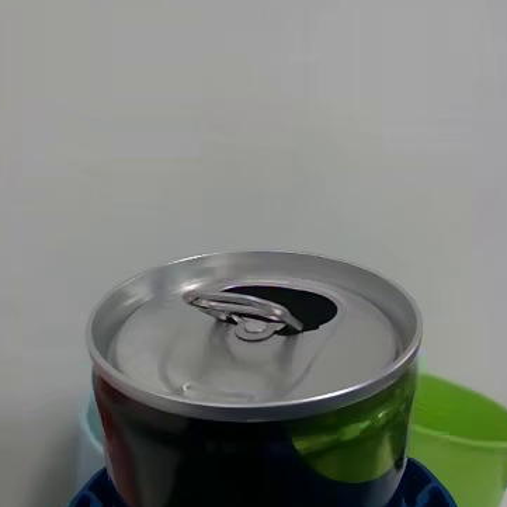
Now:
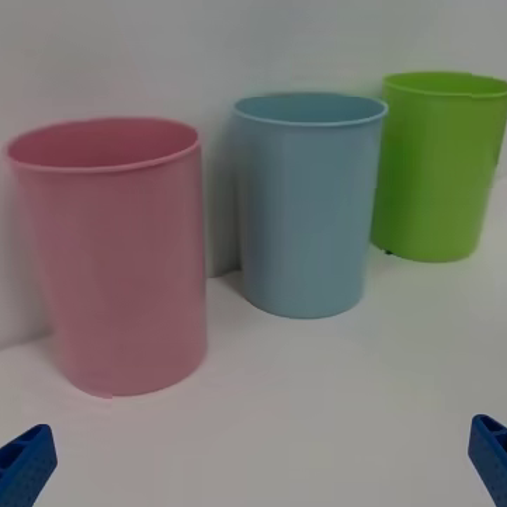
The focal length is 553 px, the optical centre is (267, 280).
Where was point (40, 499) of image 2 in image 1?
out of view
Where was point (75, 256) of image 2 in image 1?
out of view
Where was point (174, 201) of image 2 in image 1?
out of view
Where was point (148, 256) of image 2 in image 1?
out of view
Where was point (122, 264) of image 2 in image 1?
out of view
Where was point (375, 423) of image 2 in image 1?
out of view
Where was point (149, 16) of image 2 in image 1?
out of view
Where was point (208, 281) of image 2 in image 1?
out of view
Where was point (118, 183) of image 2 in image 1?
out of view
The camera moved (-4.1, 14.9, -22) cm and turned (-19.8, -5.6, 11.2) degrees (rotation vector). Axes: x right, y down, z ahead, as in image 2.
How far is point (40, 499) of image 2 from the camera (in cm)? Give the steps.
Same point in image 1: out of view, so can't triangulate
Estimated depth: about 42.8 cm
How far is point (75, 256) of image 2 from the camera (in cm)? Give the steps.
Same point in image 1: out of view, so can't triangulate
Estimated depth: about 44.7 cm
